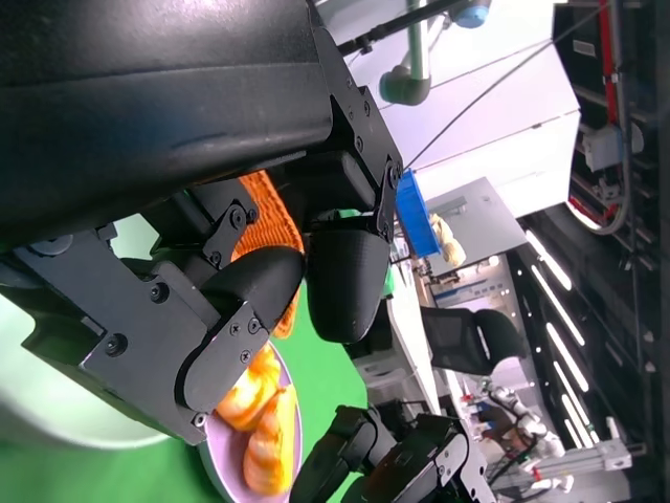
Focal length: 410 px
### The blue bin at [416, 215] or the office chair at [466, 337]: which one is farther away from the camera? Answer in a sentence.
The office chair is the more distant one.

### Pick the nearer of point [158, 359] and point [421, 86]. Answer in a sentence.
Point [158, 359] is nearer the lens.

### Range to point [459, 48]? Tell me briefly.
Looks like 1.76m.

### Is it the case that point [258, 459] lies farther from the camera than point [361, 73]? Yes or no?
No.

### How far does the office chair at [466, 337] sit from the blue bin at [416, 215]? Tell me briefly.
About 1.11m, straight-line.

### camera to point [508, 436] distance pls
Answer in a sentence.
Its depth is about 2.67m.

